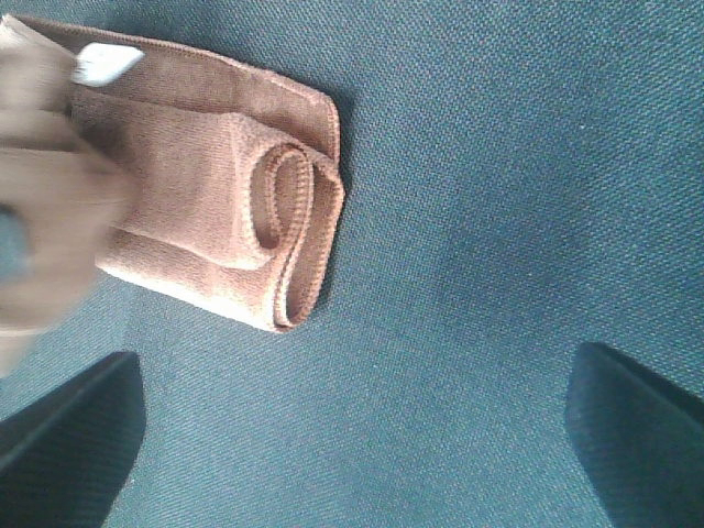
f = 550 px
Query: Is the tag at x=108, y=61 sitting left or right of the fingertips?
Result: Left
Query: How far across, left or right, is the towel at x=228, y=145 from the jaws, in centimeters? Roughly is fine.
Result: Left: 5 cm
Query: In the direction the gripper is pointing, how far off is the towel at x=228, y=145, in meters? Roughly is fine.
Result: 0.11 m
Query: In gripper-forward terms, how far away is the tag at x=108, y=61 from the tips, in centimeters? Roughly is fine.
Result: 16 cm
